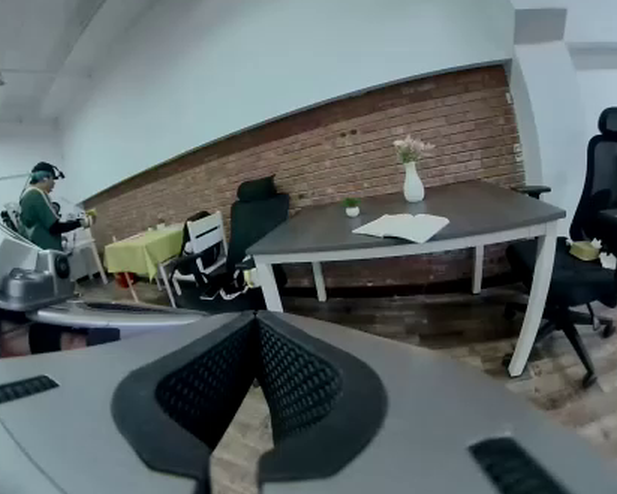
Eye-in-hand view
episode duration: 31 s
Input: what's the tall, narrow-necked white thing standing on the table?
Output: It's a vase with flowers in it.
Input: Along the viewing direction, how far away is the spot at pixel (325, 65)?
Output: 3.7 ft.
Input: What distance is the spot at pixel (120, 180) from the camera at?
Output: 6.4 ft.
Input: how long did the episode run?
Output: The episode ran for 31 s.
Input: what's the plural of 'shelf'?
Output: Shelves
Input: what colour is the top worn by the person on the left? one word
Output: Green
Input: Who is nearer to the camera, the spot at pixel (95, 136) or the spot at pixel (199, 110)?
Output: The spot at pixel (199, 110).
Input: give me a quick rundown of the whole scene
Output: It's a room with a brick lower wall, a wood-look floor and a grey-topped table holding an open book, a small potted plant and flowers. There are office chairs around, and a person stands at the far left near a second, cloth-covered table. Part of a dark gripper fills the bottom of the view.
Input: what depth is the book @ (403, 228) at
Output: 2.7 ft.
